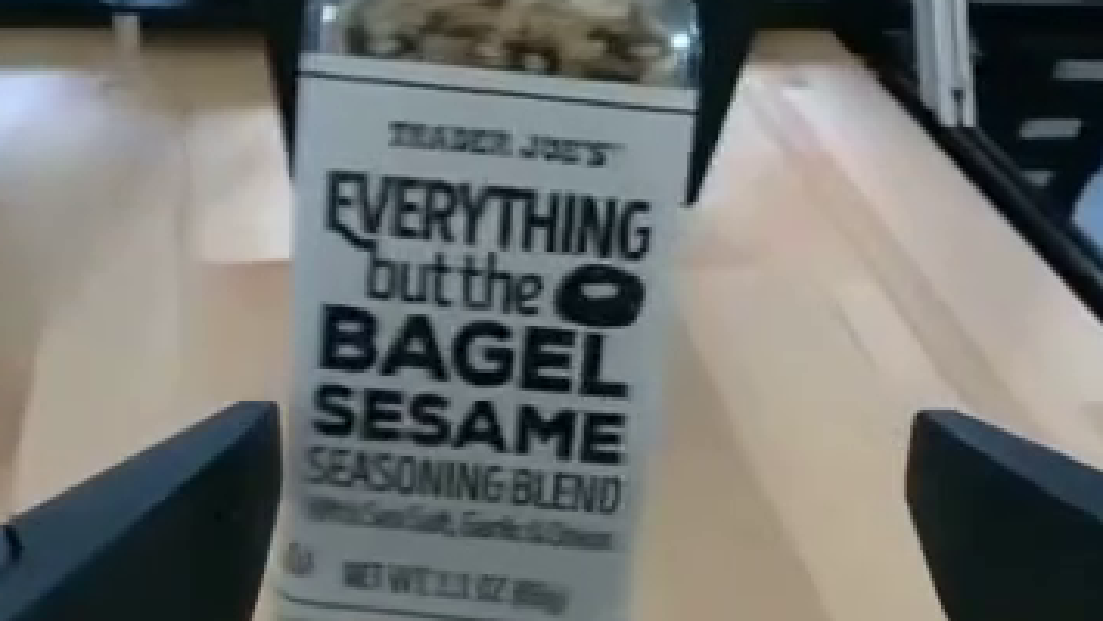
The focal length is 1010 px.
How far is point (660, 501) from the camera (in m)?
0.33
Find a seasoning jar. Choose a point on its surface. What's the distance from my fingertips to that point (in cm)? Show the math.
Where the fingertips would meet: pixel (590, 449), depth ≈ 11.0 cm
Seasoning jar: pixel (498, 66), depth ≈ 10.9 cm
Forward = object depth - fingertip depth = 10.9 - 11.0 = -0.1 cm
Right of the fingertips ≈ -1.0 cm
Down from the fingertips ≈ -4.1 cm
Total distance = √(forward² + right² + down²) = √((-0.1)² + (-1.0)² + (-4.1)²) = 4.2 cm
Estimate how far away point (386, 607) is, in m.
0.12
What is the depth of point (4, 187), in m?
0.41
